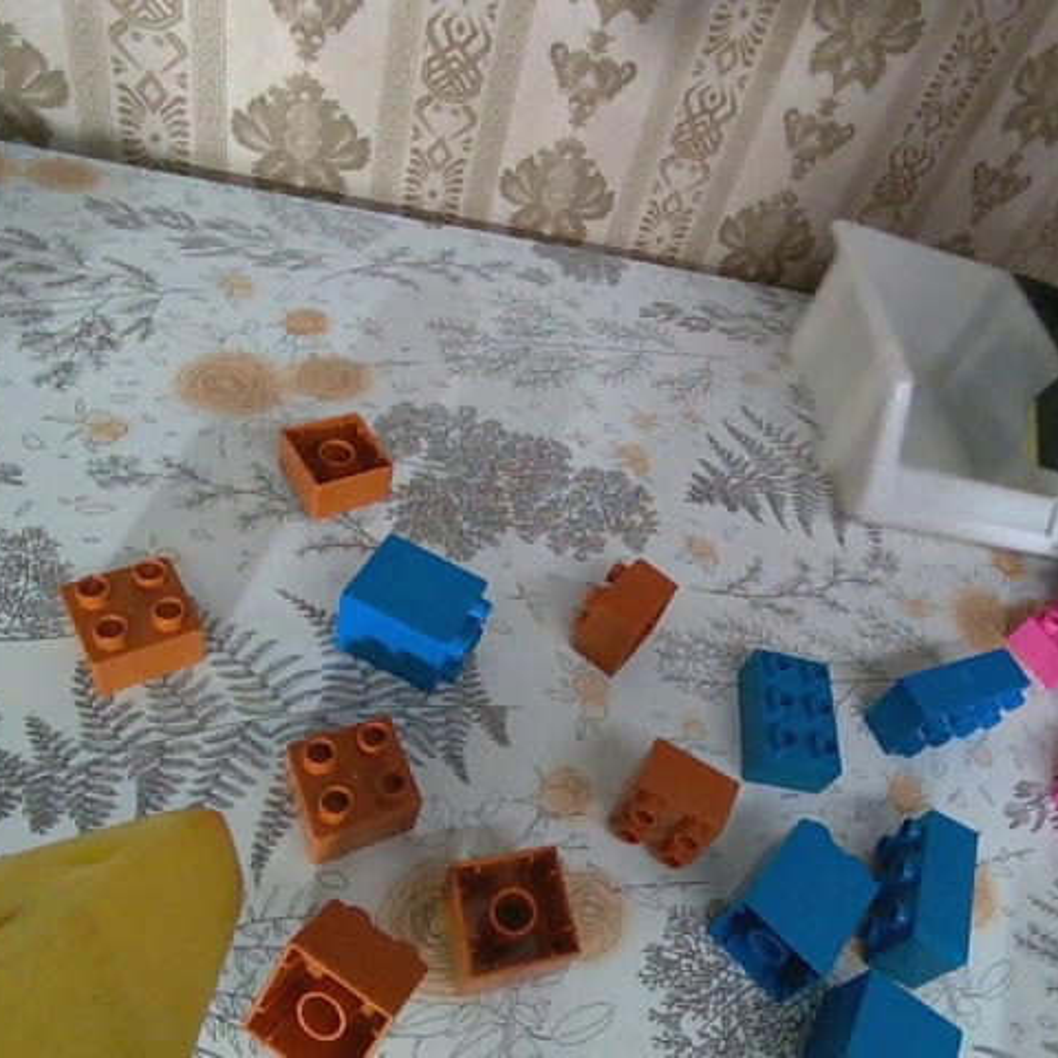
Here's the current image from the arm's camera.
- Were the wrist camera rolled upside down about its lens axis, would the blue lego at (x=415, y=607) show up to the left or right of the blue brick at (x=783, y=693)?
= right
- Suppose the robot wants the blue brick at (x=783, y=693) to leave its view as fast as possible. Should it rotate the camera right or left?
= left
